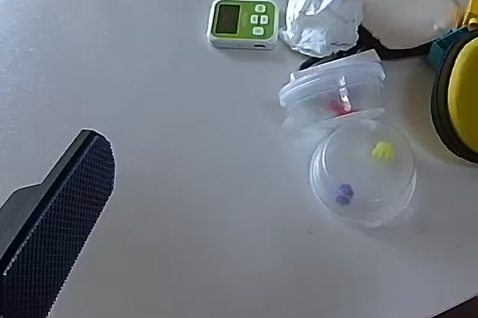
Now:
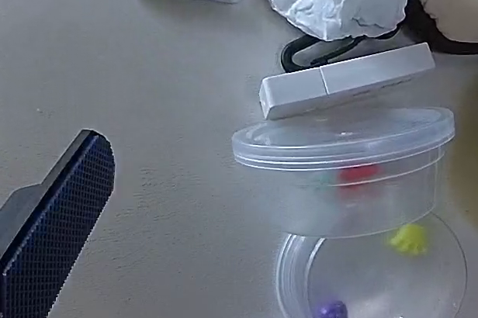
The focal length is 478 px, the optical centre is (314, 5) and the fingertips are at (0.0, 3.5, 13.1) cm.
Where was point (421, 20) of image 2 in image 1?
[371, 41]
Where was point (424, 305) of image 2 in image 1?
[399, 190]
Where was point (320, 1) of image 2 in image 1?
[313, 35]
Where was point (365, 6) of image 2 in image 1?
[337, 34]
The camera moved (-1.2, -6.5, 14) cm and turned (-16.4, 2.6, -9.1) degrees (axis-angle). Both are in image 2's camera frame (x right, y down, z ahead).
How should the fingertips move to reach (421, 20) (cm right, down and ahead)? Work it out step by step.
Match in image 1: (371, 41)
Lens distortion: small
Corrected for the turn = (371, 41) rotated by (16.4, -2.6, 9.1) degrees = (354, -90)
Parallax in y = -90 − 20 = -110 px
Pixels from centre = -90 − 5 = -95 px
Depth = (focal length × move down − pixels from centre × move ahead) ÷ parallax = (478 × (-6.5) − (-95) × 14) ÷ (-110) = (-3107 − (-1330)) ÷ (-110) = -1777 ÷ (-110) = 16.2 cm
Right of the camera = (x − centre x) × depth ÷ focal length = (421 − 314) × 16.2 ÷ 478 = 3.6 cm
Down from the camera = (y − centre y) × depth ÷ focal length = (20 − 5) × 16.2 ÷ 478 = 0.5 cm
Offset = (right, down, depth) − fingertips = (3.6, 0.5, 16.2) − (0.0, 3.5, 13.1) = (3.6, -3.0, 3.1) cm
Is that point where the fingertips would close? no
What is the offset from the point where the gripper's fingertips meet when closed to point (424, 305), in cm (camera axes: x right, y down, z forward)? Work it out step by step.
Match in image 1: (399, 190)
Lens distortion: too large to triangulate
Estimated depth ≈ 13.7 cm
Right of the camera ≈ 3.7 cm
Down from the camera ≈ 10.3 cm
Offset = (right, down, depth) − fingertips = (3.7, 10.3, 13.7) − (0.0, 3.5, 13.1) = (3.7, 6.8, 0.6) cm
Is that point where the fingertips would close? no
